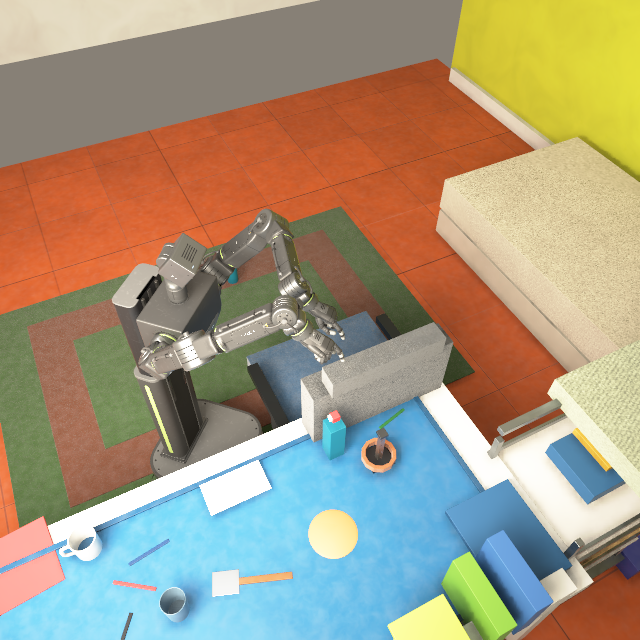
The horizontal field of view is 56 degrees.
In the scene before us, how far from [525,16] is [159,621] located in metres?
4.55

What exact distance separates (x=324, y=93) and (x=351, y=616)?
4.50m

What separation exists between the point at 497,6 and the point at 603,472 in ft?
12.92

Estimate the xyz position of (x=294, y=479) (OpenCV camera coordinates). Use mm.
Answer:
(-89, 560, 2109)

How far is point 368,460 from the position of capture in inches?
83.15

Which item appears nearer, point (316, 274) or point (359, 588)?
point (359, 588)

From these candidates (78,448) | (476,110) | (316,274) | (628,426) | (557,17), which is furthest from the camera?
(476,110)

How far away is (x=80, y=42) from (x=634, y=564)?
6.08 meters

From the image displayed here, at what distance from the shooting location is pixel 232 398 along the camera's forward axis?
3.21 meters

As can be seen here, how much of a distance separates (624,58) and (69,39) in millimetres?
4796

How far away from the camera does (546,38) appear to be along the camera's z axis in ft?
14.16

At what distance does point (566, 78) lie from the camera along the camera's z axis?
4.28 m

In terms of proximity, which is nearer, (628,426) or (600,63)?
(628,426)

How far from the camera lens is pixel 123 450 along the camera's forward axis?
3.00 metres

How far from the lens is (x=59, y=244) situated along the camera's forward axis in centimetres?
400.4

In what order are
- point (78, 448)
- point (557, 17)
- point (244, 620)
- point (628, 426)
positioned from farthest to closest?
point (557, 17), point (78, 448), point (628, 426), point (244, 620)

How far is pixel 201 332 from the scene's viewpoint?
1.63 meters

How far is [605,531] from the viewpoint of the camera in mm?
2026

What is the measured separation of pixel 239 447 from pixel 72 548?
24.66 inches

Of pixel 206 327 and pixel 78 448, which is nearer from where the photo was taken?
pixel 206 327

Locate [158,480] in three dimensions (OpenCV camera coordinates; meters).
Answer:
(-0.567, 0.564, 2.112)

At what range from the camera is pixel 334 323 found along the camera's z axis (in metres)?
1.85

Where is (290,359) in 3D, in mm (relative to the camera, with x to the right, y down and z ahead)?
(-133, 178, 2705)
